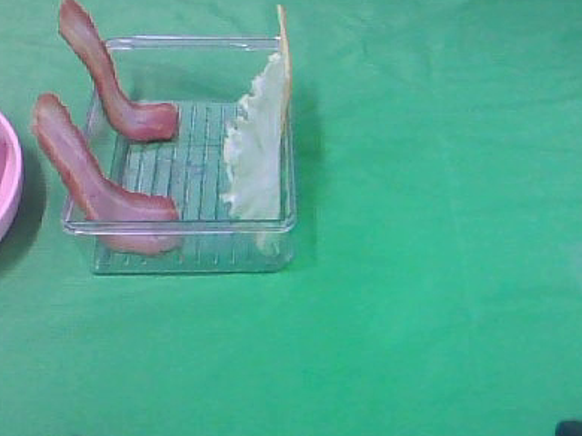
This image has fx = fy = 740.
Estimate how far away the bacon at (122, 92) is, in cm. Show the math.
Real size ≈ 10.4 cm
Opposite edges: (59, 25), (166, 140)
Size in the image = sqrt((166 - 59)^2 + (140 - 25)^2) = 157 px
Distance from the camera = focal length * real size / size in the image = 740 * 10.4 / 157 = 49.0 cm
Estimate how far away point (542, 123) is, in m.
0.568
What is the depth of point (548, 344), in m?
0.436
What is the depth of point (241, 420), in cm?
39.7
